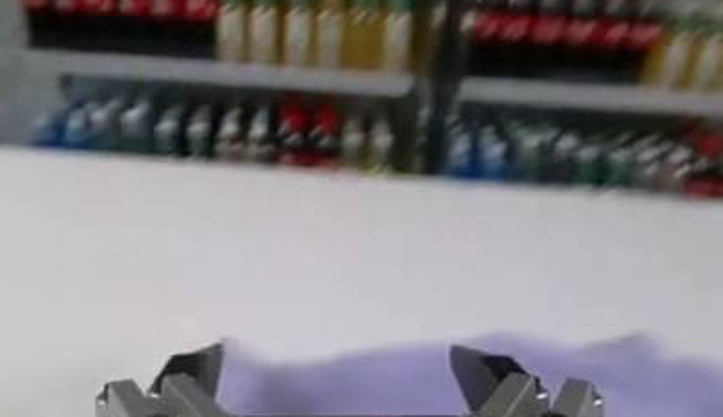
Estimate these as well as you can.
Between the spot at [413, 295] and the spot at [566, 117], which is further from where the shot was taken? The spot at [566, 117]
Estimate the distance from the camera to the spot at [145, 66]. About 1.26 meters
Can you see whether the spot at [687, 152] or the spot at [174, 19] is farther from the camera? The spot at [687, 152]
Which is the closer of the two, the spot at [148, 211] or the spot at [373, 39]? The spot at [148, 211]
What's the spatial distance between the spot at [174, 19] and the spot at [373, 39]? About 0.43 meters
